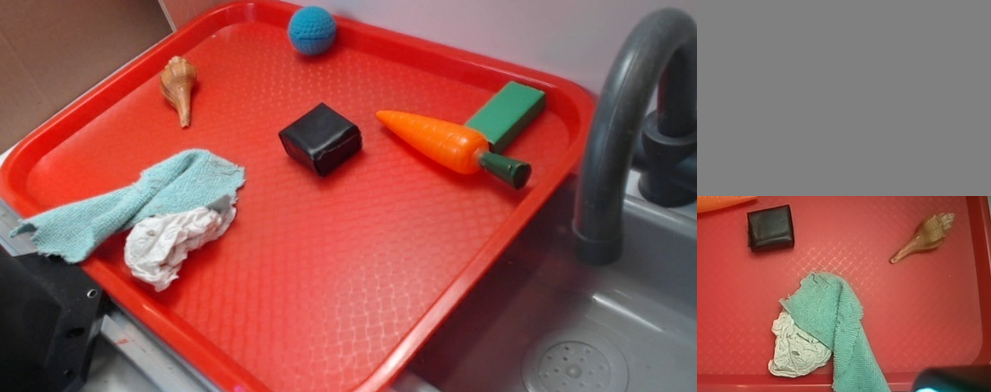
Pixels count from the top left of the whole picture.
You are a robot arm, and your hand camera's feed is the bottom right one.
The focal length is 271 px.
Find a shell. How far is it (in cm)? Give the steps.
Pixel: (924, 237)
Endpoints: (915, 232), (934, 248)
Size in the image = sqrt((934 - 915)**2 + (248 - 232)**2) = 25 px
Physical size ~ 2.9 cm
Distance from the camera = focal length * physical size / size in the image = 271 * 2.9 / 25 = 31.4 cm
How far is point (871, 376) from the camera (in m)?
0.262
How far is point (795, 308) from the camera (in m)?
0.284
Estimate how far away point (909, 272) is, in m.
0.313
